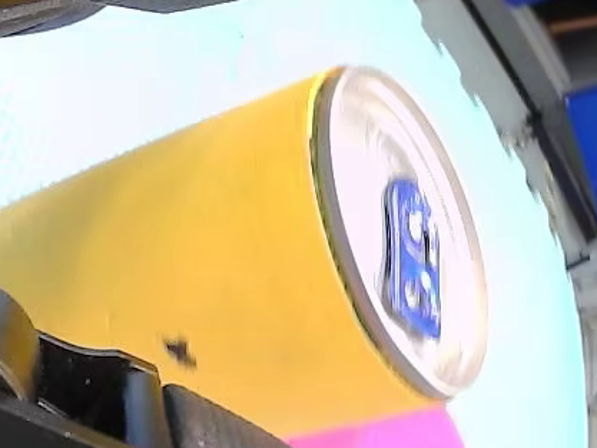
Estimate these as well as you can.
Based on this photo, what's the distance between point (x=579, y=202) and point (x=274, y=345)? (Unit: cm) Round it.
approx. 336cm
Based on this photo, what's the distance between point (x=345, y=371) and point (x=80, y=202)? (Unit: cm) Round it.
approx. 5cm
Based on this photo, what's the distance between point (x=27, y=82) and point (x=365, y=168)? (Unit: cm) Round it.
approx. 17cm
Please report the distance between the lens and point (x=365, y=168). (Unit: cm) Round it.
approx. 13cm
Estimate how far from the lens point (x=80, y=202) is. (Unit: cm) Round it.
approx. 14cm
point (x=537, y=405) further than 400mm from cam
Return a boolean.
true
